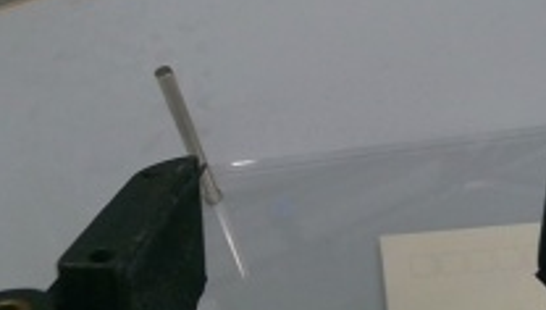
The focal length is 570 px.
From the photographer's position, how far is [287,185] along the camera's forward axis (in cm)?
24.7

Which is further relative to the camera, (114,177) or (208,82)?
(208,82)

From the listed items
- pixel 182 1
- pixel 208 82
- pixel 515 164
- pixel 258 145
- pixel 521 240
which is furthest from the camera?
pixel 182 1

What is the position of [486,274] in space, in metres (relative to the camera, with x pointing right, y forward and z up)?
(0.078, 0.201, -0.043)

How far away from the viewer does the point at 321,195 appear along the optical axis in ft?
0.783

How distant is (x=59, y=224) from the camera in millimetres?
255

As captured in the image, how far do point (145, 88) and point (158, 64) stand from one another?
0.020 metres

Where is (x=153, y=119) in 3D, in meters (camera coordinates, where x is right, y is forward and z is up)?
(-0.059, 0.290, 0.018)

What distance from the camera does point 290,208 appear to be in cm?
23.7

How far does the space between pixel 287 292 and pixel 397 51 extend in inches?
5.78

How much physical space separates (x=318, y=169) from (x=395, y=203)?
0.038 metres

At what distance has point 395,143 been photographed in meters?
0.252

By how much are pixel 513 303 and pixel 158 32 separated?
246 millimetres

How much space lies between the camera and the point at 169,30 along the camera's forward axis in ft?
1.123

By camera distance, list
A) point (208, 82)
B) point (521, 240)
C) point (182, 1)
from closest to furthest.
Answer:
point (521, 240) < point (208, 82) < point (182, 1)

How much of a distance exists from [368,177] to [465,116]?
0.056 meters

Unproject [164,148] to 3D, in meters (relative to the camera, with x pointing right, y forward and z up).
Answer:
(-0.051, 0.275, 0.003)

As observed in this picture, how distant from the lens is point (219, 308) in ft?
0.698

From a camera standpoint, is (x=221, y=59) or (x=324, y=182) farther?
(x=221, y=59)

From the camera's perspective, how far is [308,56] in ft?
0.997

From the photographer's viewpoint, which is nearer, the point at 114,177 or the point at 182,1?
the point at 114,177

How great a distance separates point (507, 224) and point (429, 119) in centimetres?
6.4

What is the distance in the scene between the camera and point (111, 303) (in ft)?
0.231
